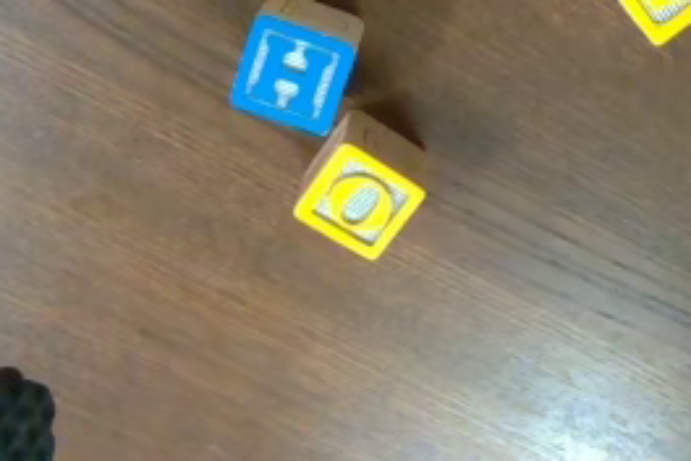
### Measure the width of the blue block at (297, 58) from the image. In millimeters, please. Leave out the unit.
30

